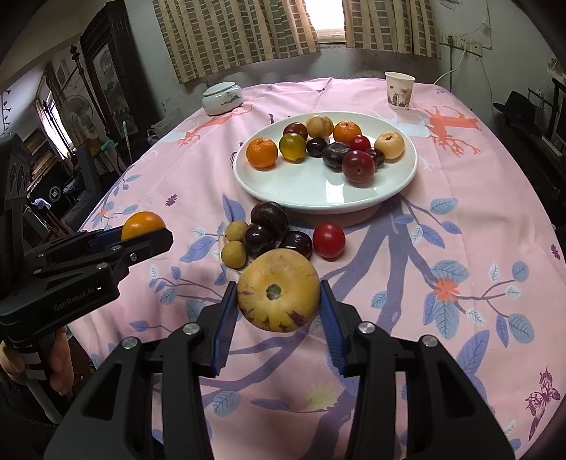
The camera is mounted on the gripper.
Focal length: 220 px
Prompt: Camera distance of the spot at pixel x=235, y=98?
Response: Somewhere near 22.9 in.

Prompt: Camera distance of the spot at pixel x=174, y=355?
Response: Somewhere near 2.2 in.

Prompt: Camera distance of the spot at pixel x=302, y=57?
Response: Somewhere near 36.3 in.

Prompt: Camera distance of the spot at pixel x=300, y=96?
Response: Somewhere near 21.2 in.

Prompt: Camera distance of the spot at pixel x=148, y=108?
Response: Somewhere near 50.6 in.

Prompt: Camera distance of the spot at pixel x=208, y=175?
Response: Somewhere near 13.7 in.

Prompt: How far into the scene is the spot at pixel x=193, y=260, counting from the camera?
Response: Somewhere near 9.3 in.

